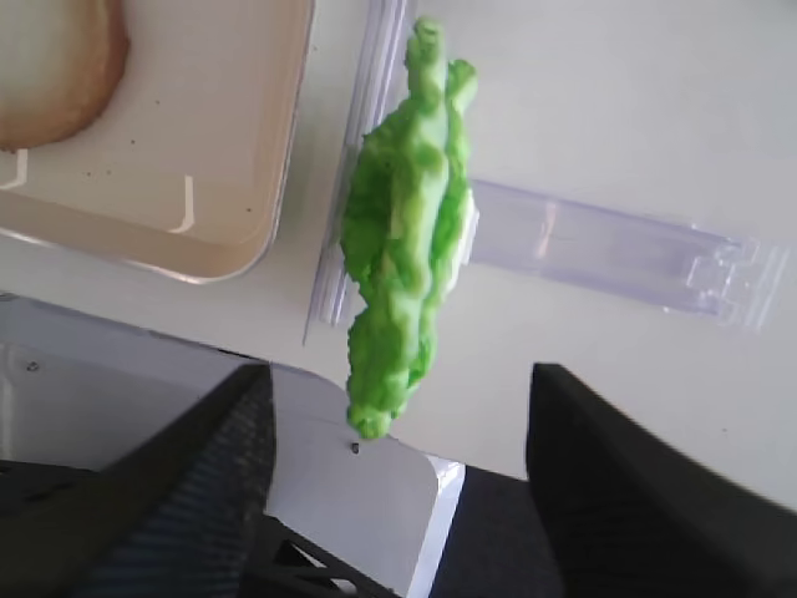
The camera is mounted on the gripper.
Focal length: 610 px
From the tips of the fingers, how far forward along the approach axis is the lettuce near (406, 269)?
About 0.018 m
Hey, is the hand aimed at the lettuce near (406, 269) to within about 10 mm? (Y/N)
N
